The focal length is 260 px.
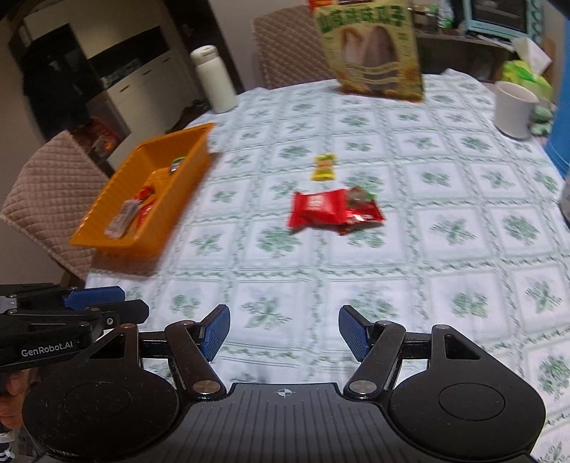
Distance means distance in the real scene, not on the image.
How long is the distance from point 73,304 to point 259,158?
1.148 feet

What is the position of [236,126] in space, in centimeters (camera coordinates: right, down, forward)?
(-10.3, -25.9, 52.8)

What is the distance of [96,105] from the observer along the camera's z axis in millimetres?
1615

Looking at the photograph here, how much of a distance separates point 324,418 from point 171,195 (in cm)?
36.4

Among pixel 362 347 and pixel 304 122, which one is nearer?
pixel 362 347

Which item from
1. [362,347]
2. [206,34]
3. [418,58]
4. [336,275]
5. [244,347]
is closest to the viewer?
[362,347]

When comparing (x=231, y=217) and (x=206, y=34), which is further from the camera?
(x=206, y=34)

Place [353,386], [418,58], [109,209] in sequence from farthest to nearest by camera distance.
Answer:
1. [109,209]
2. [418,58]
3. [353,386]

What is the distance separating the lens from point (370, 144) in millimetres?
374

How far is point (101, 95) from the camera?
1559mm

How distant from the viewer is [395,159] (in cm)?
34.0

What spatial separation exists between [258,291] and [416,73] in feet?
1.54

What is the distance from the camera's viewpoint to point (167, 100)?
2320 millimetres

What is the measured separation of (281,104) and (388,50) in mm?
268

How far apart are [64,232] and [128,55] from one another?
222.2 centimetres

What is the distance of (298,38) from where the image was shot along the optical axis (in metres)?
0.91

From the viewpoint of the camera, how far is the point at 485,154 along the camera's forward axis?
0.30m

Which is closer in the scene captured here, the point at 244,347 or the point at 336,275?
the point at 244,347

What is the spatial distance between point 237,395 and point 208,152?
1.497 ft

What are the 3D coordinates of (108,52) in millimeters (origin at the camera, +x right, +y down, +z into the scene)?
(-1580, -1739, 1496)

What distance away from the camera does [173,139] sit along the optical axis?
0.46m

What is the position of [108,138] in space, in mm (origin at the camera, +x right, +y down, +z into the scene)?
(-1521, -931, 1789)

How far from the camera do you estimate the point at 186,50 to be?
93.04 inches
